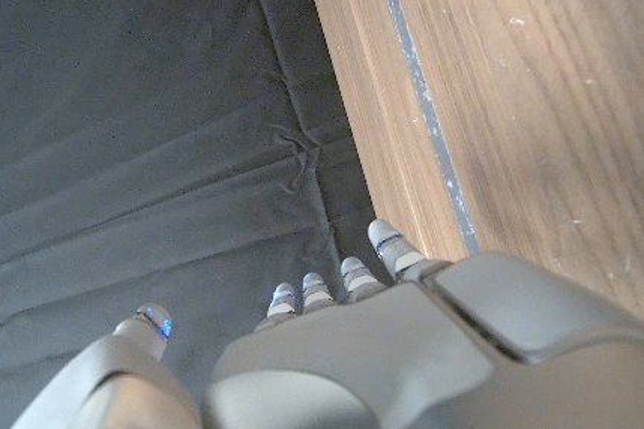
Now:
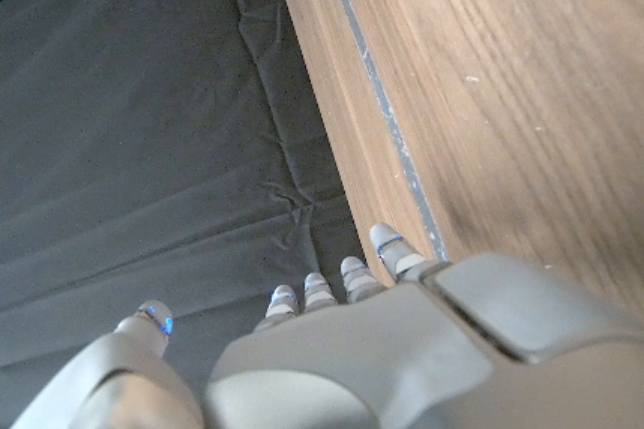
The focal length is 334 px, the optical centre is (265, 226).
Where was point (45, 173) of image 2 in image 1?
[39, 117]
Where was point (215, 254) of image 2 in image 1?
[221, 199]
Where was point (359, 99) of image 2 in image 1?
[376, 34]
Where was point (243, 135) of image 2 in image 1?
[246, 73]
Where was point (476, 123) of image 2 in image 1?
[516, 70]
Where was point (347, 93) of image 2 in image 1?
[362, 26]
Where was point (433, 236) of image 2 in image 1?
[451, 184]
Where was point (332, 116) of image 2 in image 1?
[342, 50]
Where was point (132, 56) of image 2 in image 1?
out of view
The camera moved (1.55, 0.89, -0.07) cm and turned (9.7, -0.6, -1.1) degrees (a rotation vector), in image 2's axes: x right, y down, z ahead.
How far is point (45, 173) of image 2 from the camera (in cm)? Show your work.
In image 1: (39, 117)
Lens distortion: small, but non-square pixels can throw off triangulation
Depth: about 65.2 cm
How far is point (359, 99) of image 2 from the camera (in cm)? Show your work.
In image 1: (376, 34)
Lens distortion: small, but non-square pixels can throw off triangulation
Depth: about 33.8 cm
